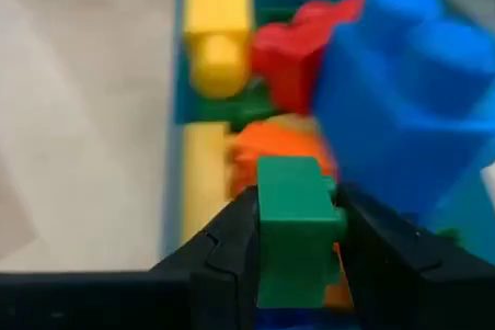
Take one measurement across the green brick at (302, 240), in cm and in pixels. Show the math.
Actual span ≈ 4.3 cm
Opposite edges: (302, 156), (302, 307)
Apparent span = 307 - 156 = 151 px
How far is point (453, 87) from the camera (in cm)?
9.4
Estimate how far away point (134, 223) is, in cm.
17.4
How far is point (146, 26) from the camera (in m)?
0.235
